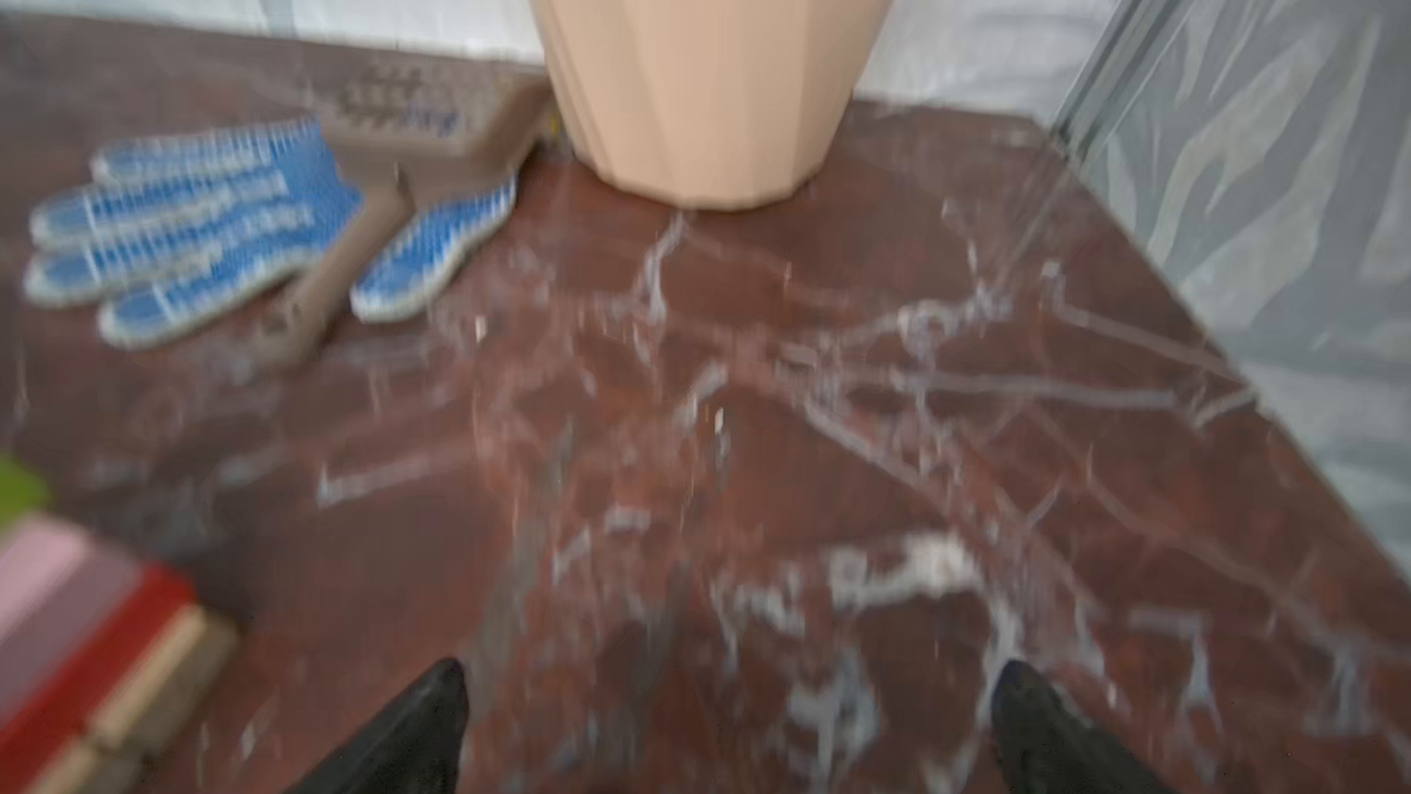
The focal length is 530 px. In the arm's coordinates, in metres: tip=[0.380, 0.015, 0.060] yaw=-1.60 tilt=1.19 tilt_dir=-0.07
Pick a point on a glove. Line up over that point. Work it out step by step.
Glove: at (211, 213)
Where the gripper would land: (697, 743)
Error right in the image ≈ -0.215 m
Error up in the image ≈ 0.178 m
Image right, in the arm's axes = (cos(yaw), sin(yaw)) = (cos(-1.60), sin(-1.60)) = (-0.029, -1.000)
Image up, in the arm's axes = (-sin(yaw), cos(yaw)) = (1.000, -0.029)
Move = error right · image right + error up · image up = -0.215 · (-0.029, -1.000) + 0.178 · (1.000, -0.029) = (0.184, 0.210) m
Target = tip + move = (0.380, 0.015) + (0.184, 0.210) = (0.564, 0.225) m
Distance to move = √(0.184² + 0.210²) = 0.279 m
Lined up before the move (within 0.02 m)? 0.279 ≥ 0.02, so no
